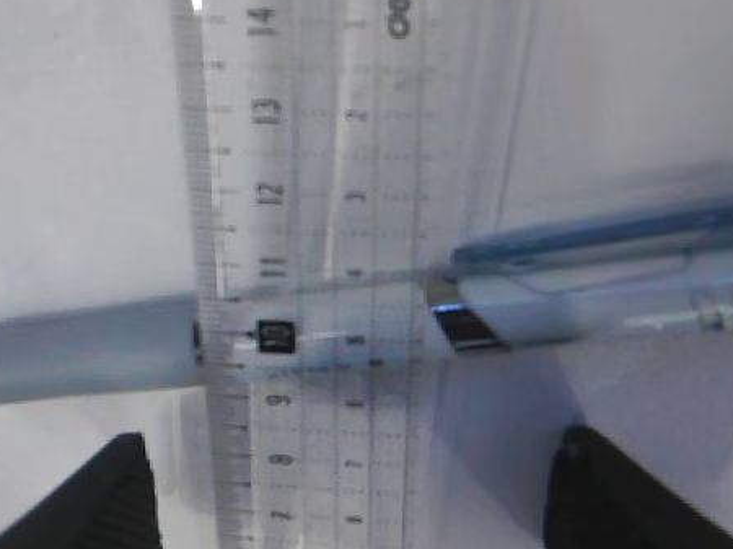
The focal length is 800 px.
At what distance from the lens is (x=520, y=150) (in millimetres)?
106

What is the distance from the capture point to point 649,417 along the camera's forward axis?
0.116m

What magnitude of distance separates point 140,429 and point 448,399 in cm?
4.9

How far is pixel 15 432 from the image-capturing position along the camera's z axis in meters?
0.129

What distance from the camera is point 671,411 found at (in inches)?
4.53

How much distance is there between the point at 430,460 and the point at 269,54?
2.51 inches

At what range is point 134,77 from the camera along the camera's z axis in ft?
0.356

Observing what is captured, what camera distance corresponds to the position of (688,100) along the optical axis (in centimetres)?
10.2

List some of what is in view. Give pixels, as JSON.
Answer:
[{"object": "clear ruler", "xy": [320, 334]}]

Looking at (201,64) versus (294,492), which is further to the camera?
(294,492)

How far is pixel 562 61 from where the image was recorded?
0.335ft

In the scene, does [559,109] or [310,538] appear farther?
[310,538]

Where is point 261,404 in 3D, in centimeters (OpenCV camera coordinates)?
(-1.5, 1.9, 11.6)

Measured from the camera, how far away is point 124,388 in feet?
0.391

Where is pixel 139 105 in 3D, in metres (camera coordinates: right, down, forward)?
(-0.031, -0.023, 0.110)

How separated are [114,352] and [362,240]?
0.130 ft

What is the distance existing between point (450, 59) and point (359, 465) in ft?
0.197
